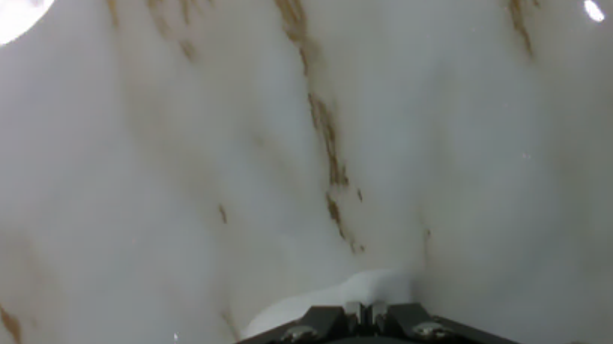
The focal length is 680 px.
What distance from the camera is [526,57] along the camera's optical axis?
0.887ft

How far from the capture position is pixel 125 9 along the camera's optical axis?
0.969 feet

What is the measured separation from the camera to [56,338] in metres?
0.305

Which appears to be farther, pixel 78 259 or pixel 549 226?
pixel 78 259

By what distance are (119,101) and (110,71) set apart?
0.013m

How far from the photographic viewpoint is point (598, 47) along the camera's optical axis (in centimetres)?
26.6

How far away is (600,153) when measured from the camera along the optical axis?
267mm

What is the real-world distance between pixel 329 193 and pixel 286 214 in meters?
0.020

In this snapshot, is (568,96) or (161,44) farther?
(161,44)

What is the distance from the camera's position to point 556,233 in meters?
0.271

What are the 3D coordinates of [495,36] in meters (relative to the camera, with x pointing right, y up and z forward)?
(0.078, 0.056, 0.272)

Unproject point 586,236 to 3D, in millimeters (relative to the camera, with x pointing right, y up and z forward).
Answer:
(114, -27, 269)

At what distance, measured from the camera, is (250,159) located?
0.290m

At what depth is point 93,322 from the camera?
0.303m

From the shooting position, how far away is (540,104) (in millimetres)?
270

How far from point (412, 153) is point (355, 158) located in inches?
0.94

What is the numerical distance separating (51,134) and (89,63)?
0.034 m

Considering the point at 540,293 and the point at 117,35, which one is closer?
the point at 540,293

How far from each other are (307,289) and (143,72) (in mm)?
115

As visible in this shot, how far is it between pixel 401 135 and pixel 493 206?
0.157 feet

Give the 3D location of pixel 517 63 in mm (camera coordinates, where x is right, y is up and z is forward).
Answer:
(87, 44, 271)
